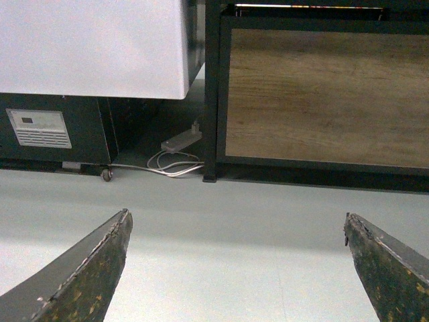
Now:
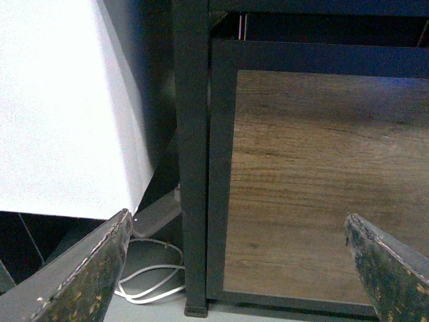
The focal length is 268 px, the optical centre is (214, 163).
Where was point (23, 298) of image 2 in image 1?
on the gripper
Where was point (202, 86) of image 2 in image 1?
moved
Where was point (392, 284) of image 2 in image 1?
on the gripper
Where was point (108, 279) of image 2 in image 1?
on the gripper
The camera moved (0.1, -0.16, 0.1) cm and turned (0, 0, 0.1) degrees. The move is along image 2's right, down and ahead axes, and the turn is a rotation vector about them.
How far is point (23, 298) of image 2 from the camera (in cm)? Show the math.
In image 1: it moves with the camera, so can't triangulate
Depth by eye ≈ 6.0 cm
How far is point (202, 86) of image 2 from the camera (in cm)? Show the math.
In image 1: it moved, so can't triangulate
Depth by eye ≈ 29.6 cm
